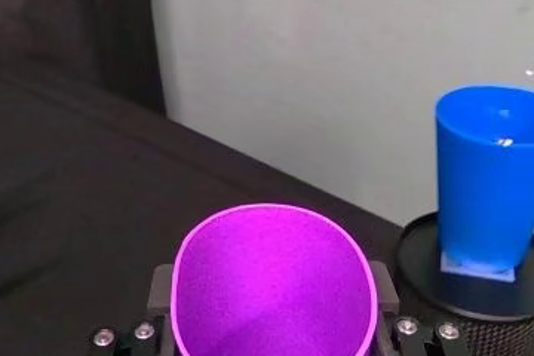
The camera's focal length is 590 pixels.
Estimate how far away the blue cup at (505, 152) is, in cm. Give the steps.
True span ≈ 9.3 cm
Edge pixels: (505, 86), (505, 269)
Apparent span = 269 - 86 = 183 px
Distance from the camera = focal length · true span / apparent span = 590 · 9.3 / 183 = 30.0 cm
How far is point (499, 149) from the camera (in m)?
0.26
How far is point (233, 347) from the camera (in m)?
0.17
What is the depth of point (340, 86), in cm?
83.6
